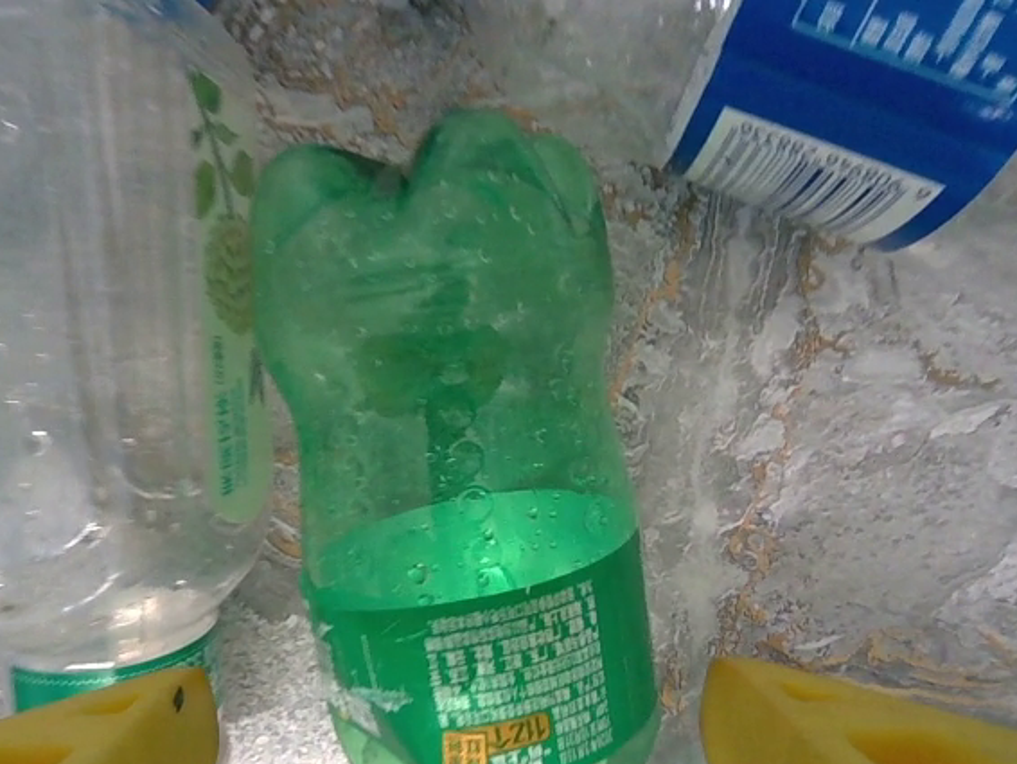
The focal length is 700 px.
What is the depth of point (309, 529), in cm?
11.7
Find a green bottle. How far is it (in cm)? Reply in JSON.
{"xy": [435, 295], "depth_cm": 10.2}
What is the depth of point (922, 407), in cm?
15.0
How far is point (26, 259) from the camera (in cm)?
10.3
